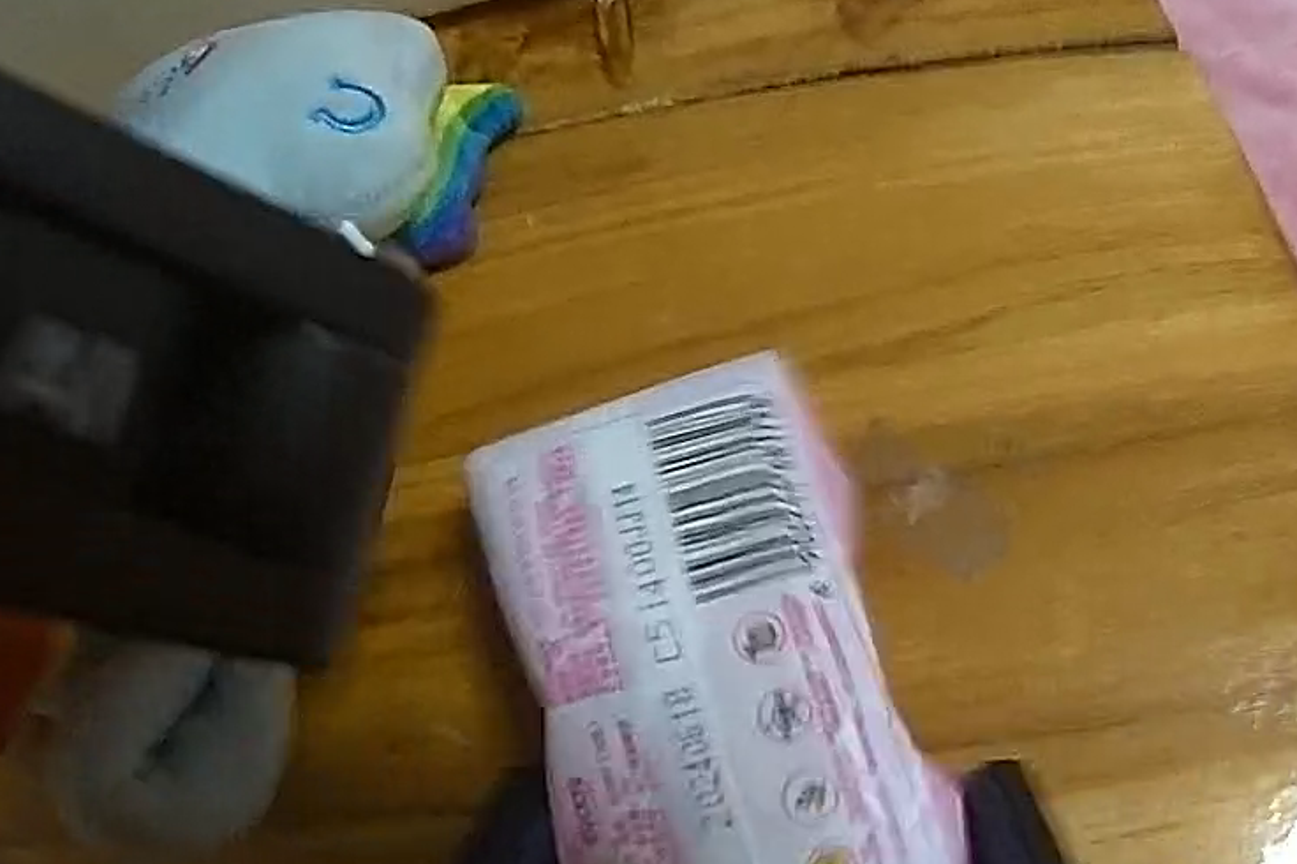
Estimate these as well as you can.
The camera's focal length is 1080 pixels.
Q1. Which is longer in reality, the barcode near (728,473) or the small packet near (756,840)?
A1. the small packet

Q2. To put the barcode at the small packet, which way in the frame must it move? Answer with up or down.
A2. down

